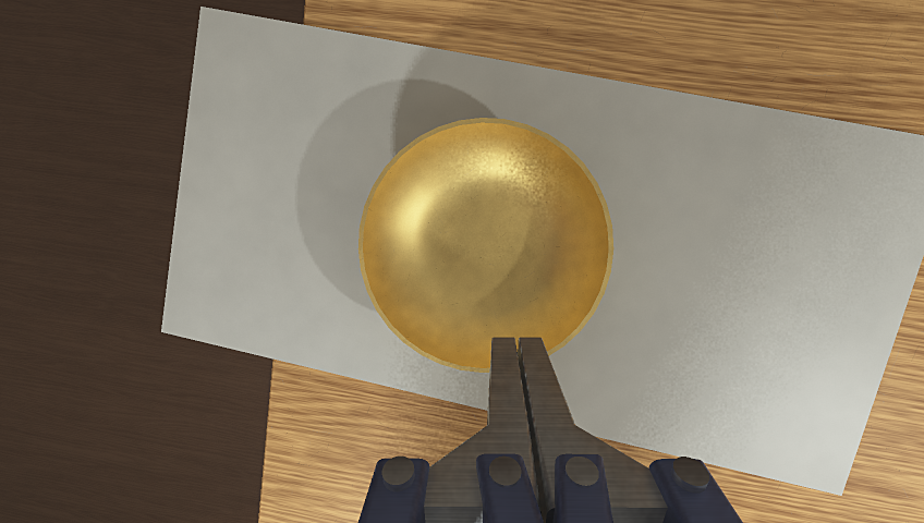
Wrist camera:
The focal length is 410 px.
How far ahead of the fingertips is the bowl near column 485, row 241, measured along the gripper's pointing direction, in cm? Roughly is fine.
Approx. 20 centimetres
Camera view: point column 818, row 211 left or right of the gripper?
Right
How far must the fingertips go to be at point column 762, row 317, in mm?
Approx. 277 millimetres
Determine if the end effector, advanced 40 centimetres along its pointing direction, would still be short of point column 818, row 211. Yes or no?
No
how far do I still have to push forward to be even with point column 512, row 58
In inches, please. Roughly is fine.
Approx. 10 inches
